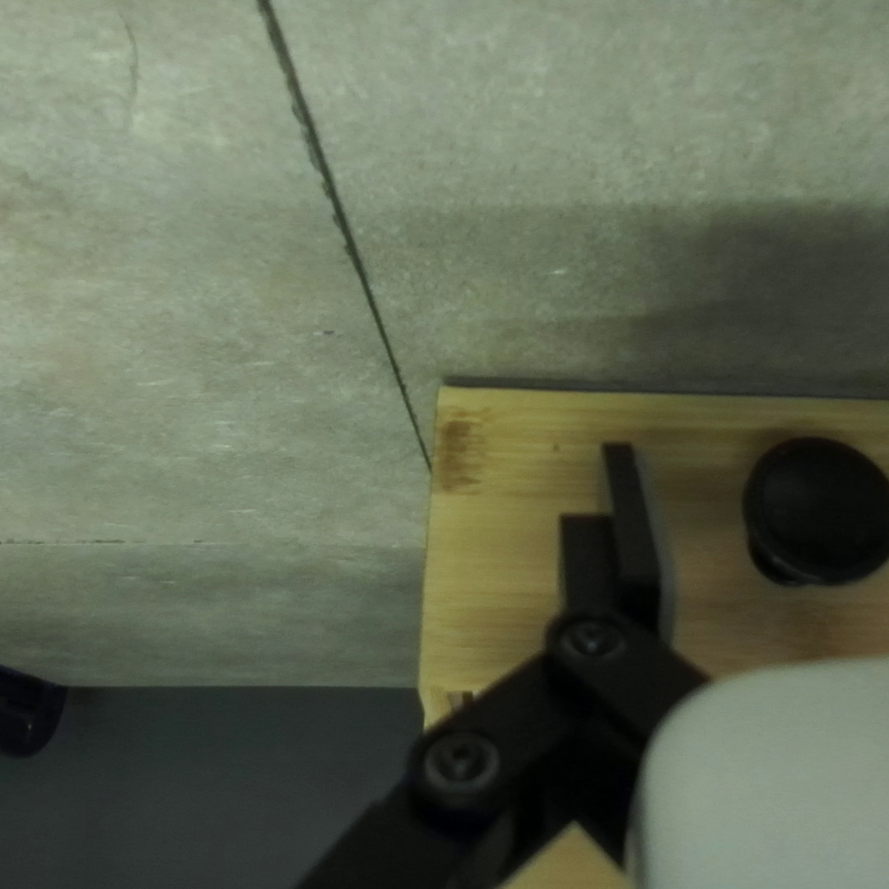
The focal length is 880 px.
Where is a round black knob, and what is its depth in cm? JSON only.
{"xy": [822, 510], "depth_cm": 18.6}
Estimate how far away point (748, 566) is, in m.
0.197
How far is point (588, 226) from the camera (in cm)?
16.0
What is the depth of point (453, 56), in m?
0.126
